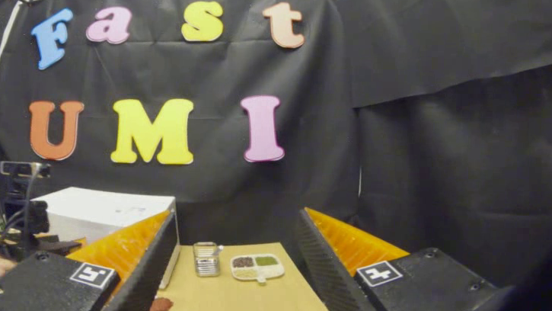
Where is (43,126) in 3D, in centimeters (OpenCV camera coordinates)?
(-103.0, -9.3, 71.7)

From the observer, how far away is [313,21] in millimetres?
1029

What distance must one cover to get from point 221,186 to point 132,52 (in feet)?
2.515

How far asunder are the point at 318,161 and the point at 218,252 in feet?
1.986

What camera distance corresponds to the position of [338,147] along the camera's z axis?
1.061 metres

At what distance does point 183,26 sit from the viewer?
89.6 cm

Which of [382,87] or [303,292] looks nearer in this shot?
[303,292]

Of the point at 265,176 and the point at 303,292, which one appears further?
the point at 265,176

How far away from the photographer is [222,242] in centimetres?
99.1

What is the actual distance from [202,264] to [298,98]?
0.812 metres

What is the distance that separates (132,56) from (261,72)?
0.583 meters

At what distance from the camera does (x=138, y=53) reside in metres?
0.840

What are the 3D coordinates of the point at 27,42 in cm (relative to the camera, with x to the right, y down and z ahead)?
(-128.2, -61.7, 61.4)

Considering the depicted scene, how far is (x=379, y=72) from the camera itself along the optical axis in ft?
2.913

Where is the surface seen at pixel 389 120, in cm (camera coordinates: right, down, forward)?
(45.6, -13.7, 88.5)

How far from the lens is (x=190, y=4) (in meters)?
0.894

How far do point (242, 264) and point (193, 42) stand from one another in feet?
3.358

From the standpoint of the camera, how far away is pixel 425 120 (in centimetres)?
72.1

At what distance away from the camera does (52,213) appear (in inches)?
17.14

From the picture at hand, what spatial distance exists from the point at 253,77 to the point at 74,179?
95.7 centimetres
